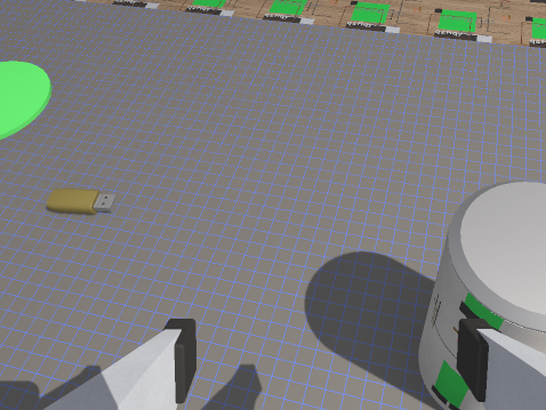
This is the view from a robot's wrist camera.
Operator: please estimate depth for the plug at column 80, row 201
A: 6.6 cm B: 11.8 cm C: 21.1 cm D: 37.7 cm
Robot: D
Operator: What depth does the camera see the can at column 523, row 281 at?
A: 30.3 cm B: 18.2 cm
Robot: B
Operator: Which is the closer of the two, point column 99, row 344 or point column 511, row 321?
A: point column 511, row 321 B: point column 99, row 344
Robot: A
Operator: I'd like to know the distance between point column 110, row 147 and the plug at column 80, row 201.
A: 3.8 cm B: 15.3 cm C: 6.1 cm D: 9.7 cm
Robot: C
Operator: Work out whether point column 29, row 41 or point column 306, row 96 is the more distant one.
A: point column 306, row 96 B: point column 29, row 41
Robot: B
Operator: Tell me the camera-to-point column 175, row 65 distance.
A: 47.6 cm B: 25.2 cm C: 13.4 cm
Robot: A
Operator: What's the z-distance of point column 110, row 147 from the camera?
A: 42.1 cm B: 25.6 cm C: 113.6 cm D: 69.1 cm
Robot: A
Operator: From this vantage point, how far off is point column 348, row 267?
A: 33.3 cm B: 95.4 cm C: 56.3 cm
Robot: A
